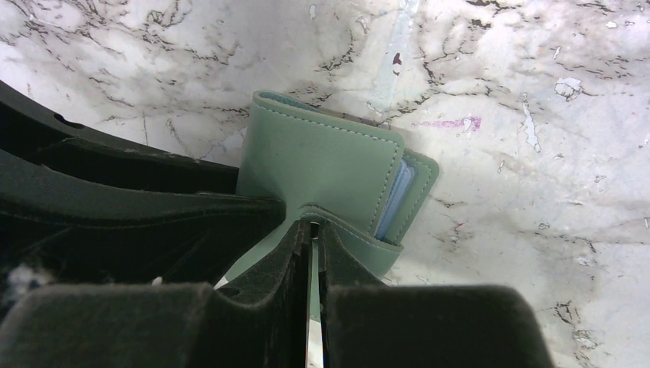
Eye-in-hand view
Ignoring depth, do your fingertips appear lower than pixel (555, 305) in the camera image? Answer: No.
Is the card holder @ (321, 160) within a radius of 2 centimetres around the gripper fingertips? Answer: No.
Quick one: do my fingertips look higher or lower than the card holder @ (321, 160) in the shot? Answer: Lower.
